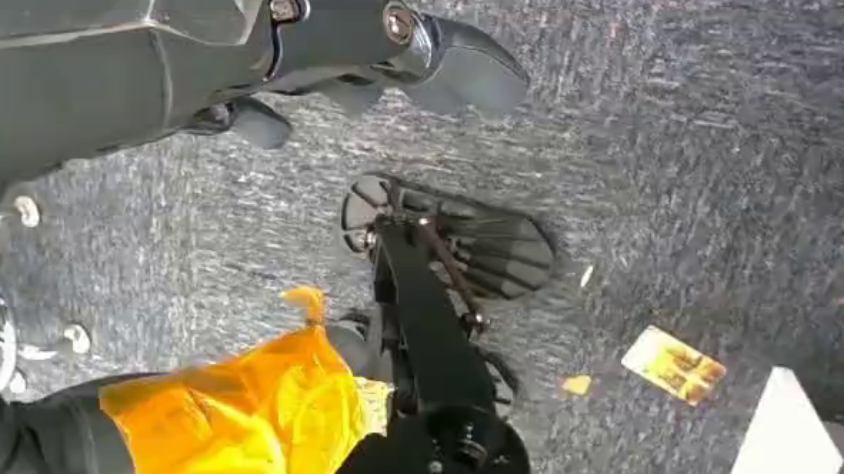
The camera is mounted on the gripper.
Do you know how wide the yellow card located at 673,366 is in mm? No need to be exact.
55 millimetres
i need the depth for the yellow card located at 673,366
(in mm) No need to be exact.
630 millimetres
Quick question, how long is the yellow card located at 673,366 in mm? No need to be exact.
90 millimetres
